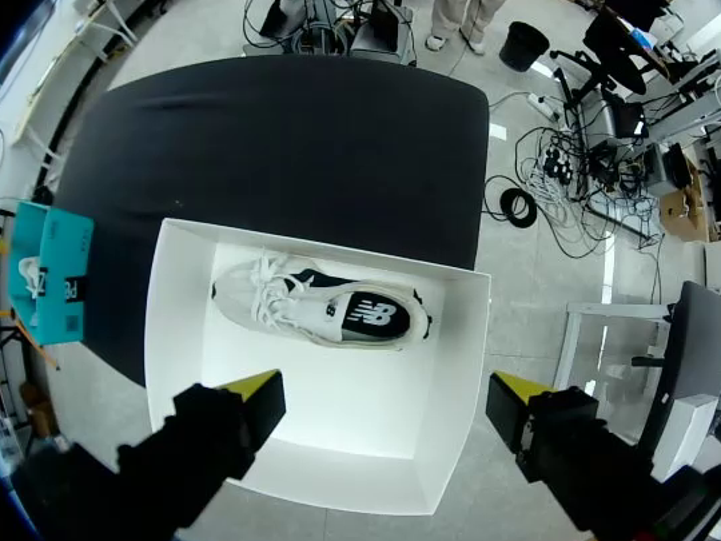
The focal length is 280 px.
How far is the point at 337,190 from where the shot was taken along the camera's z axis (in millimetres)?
415

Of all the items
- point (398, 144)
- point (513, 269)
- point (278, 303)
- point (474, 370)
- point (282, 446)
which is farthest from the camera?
point (513, 269)

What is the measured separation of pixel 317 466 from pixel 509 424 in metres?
0.358

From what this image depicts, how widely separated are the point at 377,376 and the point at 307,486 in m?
0.192

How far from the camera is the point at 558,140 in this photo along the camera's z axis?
3.892ft

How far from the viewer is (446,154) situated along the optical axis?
416 millimetres

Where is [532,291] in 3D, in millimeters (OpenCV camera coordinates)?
(804, 98, 1147)

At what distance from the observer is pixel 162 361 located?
0.289 m

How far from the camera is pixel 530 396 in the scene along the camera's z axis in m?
0.071

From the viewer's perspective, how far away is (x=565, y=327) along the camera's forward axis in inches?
44.51

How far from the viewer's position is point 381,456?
0.377 meters

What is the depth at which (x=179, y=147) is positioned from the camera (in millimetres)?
431

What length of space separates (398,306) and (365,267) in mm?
78

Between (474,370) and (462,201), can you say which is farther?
(462,201)

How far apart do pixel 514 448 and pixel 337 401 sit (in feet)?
1.160

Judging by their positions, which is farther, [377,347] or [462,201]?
[462,201]

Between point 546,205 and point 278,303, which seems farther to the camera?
point 546,205

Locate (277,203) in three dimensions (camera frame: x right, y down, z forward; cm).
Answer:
(-13.0, -10.3, 41.6)

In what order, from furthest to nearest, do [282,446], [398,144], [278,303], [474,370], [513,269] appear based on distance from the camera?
[513,269]
[398,144]
[282,446]
[278,303]
[474,370]

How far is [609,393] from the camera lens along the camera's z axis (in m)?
1.042

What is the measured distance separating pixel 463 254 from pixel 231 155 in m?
0.420

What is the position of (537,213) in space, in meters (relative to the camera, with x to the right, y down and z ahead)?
(0.864, -0.291, 1.169)

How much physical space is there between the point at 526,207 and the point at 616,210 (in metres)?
0.630
